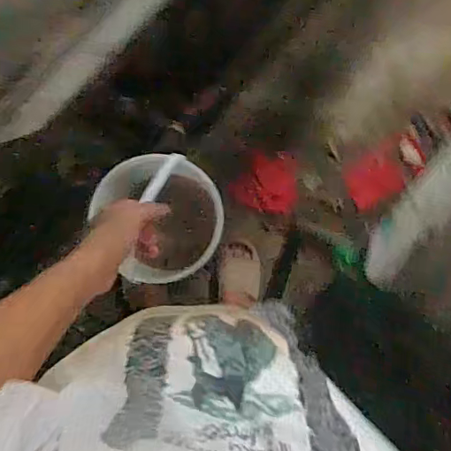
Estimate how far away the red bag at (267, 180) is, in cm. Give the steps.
Edges: (229, 185), (297, 185)
Physical size ≈ 21.9 cm
Size in pixels = 297 − 229 = 68 px
Focal length ≈ 500 px
Distance from the camera = focal length × physical size / size in pixels = 500 × 21.9 / 68 = 161.0 cm
